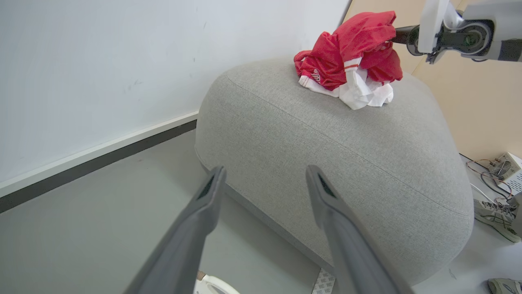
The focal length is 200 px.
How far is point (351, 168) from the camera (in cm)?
31.8
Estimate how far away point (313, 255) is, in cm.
43.0
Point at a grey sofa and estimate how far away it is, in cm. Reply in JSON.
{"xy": [326, 134], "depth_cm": 33.5}
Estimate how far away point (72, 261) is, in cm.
36.6
